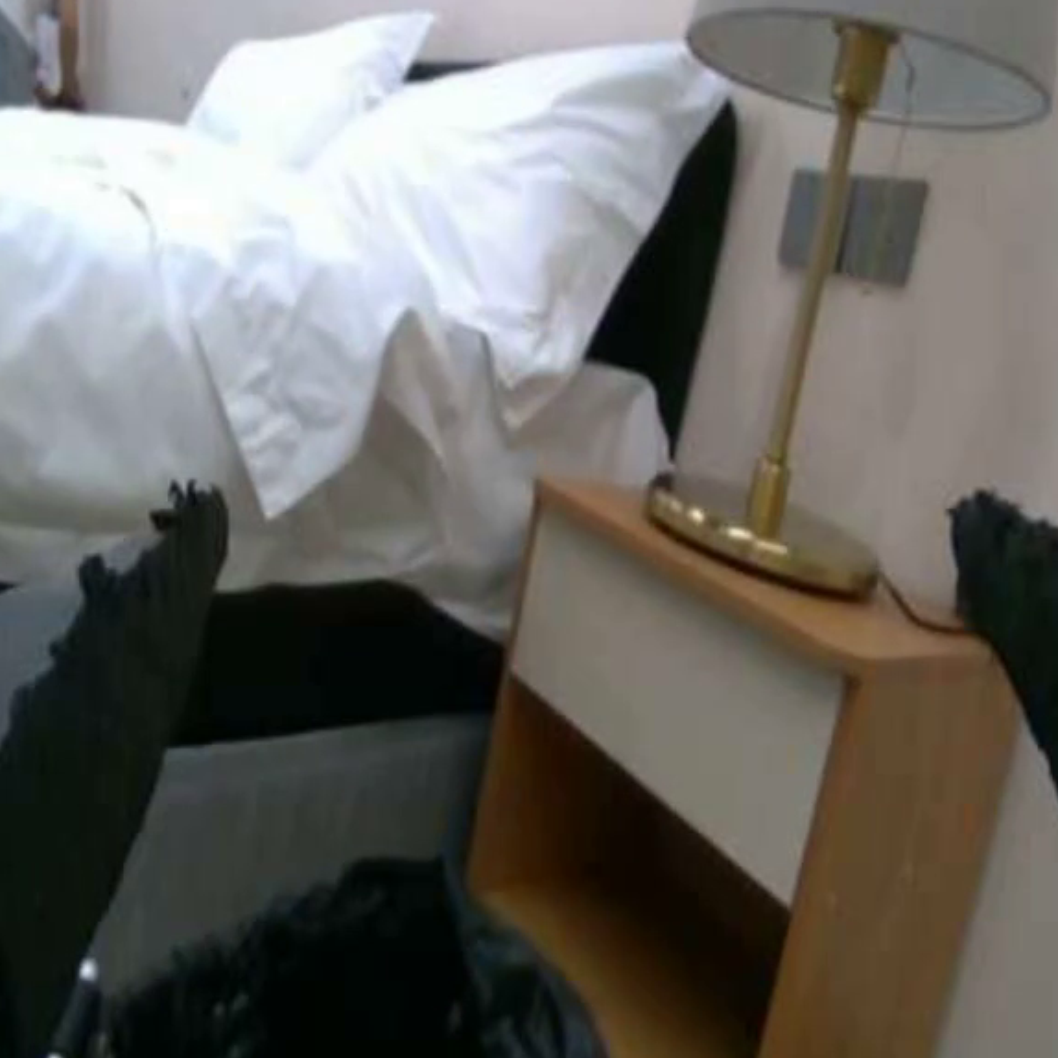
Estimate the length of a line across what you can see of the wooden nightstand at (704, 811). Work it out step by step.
True size ≈ 50.0 cm
Edge pixels: (487, 770), (983, 864)
Size in the image = √((983 − 487)² + (864 − 770)²) = 505 px
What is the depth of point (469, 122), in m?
1.172
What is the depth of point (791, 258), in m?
1.113
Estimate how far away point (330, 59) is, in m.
1.597
